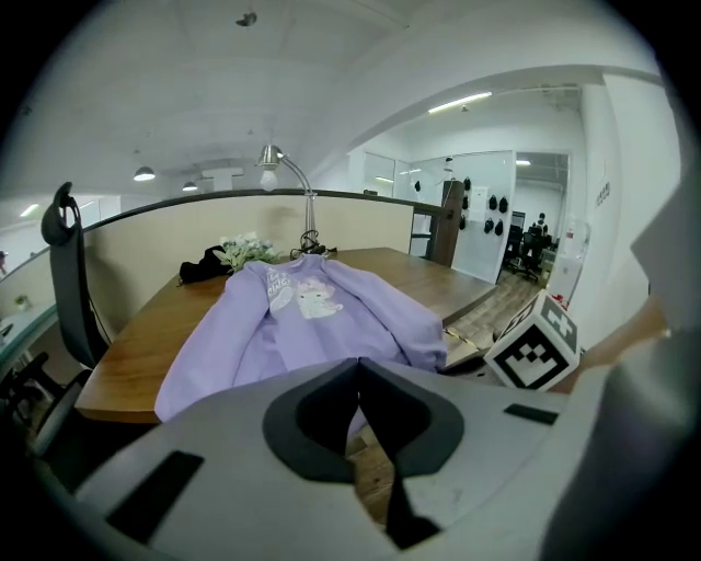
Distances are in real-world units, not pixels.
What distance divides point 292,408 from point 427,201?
13.797 feet

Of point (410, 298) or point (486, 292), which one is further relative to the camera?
point (486, 292)

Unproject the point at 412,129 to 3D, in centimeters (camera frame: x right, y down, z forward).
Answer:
(136.9, -352.5, 300.0)

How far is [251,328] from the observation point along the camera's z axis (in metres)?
0.226

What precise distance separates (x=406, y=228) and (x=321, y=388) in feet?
3.334

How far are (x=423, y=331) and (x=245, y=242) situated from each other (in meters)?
0.548

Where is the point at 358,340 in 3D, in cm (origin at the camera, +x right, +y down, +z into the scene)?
(0.6, 8.9, 23.0)

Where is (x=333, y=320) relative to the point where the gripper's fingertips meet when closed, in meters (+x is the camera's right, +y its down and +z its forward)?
(-0.042, 0.015, 0.153)

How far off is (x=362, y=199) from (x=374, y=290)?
58.8 centimetres

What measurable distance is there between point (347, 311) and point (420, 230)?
111.5 cm

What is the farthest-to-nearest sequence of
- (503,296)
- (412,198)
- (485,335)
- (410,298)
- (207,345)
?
(412,198) > (503,296) > (485,335) > (410,298) > (207,345)

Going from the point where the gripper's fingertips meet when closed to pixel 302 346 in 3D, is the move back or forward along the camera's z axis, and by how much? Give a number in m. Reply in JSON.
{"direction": "forward", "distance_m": 0.094}

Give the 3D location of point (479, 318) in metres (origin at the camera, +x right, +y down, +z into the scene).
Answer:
(1.359, 0.434, 1.527)

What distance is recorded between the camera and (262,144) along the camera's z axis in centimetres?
310.5

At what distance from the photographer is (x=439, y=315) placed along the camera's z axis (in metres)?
0.306

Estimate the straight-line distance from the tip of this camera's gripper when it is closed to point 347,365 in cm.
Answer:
1.9

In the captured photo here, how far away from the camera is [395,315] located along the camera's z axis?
27.6 centimetres

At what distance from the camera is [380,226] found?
33.91 inches

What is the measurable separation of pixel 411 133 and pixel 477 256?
10.717 feet

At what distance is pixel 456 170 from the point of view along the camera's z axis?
8.771ft

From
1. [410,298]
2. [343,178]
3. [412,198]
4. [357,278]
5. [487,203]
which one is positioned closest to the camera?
[410,298]

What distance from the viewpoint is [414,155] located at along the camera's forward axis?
3.308 meters

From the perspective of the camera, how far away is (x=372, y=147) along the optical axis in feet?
9.950

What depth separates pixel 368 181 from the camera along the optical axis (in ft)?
11.092

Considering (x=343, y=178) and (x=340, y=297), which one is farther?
(x=343, y=178)

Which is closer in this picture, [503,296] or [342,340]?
[342,340]

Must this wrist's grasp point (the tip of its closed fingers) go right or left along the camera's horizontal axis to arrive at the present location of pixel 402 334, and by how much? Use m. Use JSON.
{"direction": "right", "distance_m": 0.065}
